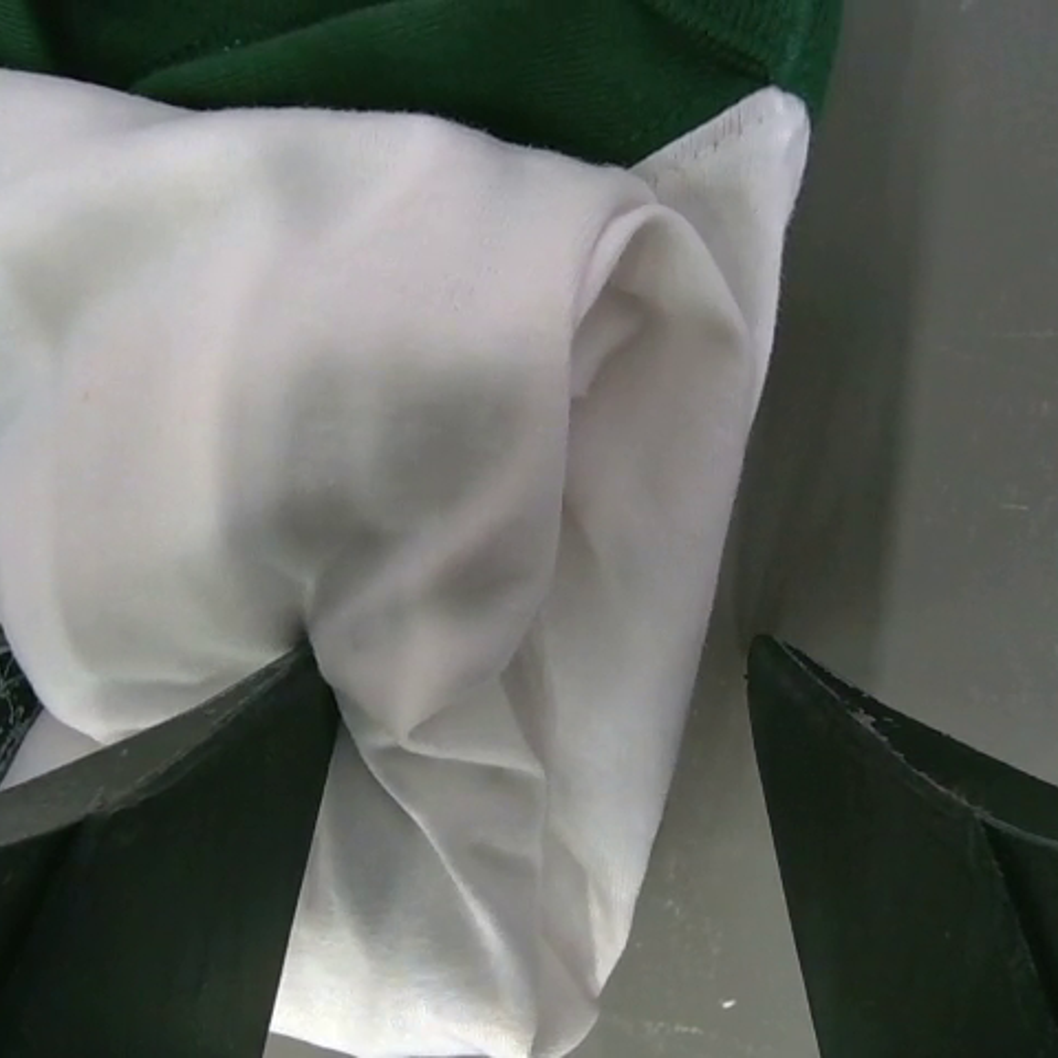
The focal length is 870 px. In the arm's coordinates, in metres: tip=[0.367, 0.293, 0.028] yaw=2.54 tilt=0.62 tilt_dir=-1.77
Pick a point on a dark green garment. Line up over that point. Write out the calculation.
Dark green garment: at (585, 78)
Spot straight below the gripper: (540, 653)
Gap right in the picture ≈ 0.010 m
Gap up in the picture ≈ 0.087 m
Picture right, in the arm's axes = (cos(yaw), sin(yaw)) = (cos(2.54), sin(2.54)) = (-0.824, 0.566)
Picture up, in the arm's axes = (-sin(yaw), cos(yaw)) = (-0.566, -0.824)
Move = gap right × picture right + gap up × picture up = 0.010 × (-0.824, 0.566) + 0.087 × (-0.566, -0.824) = (-0.057, -0.066) m
Target = tip + move = (0.367, 0.293) + (-0.057, -0.066) = (0.310, 0.227) m
Length of the move = √((-0.057)² + (-0.066)²) = 0.087 m
Already lined up (within 0.02 m)? 0.087 ≥ 0.02, so no
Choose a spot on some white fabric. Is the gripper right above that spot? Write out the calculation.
White fabric: at (393, 386)
Spot straight below the gripper: (540, 653)
Gap right in the picture ≈ -0.009 m
Gap up in the picture ≈ 0.050 m
Picture right, in the arm's axes = (cos(yaw), sin(yaw)) = (cos(2.54), sin(2.54)) = (-0.824, 0.566)
Picture up, in the arm's axes = (-sin(yaw), cos(yaw)) = (-0.566, -0.824)
Move = gap right × picture right + gap up × picture up = -0.009 × (-0.824, 0.566) + 0.050 × (-0.566, -0.824) = (-0.021, -0.046) m
Target = tip + move = (0.367, 0.293) + (-0.021, -0.046) = (0.346, 0.247) m
Length of the move = √((-0.021)² + (-0.046)²) = 0.051 m
Lined up (within 0.02 m)? 0.051 ≥ 0.02, so no
